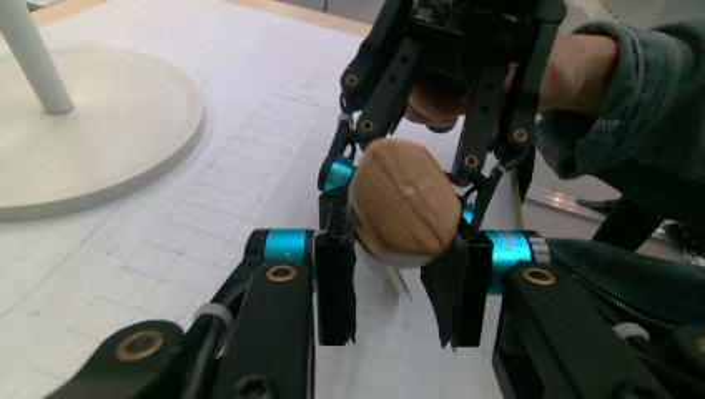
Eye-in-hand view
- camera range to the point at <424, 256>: 8 cm
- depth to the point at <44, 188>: 22 cm
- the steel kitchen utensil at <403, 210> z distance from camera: 8 cm
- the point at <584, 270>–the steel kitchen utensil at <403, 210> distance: 36 cm
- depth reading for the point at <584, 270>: 36 cm
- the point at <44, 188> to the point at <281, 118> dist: 18 cm
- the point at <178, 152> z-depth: 27 cm
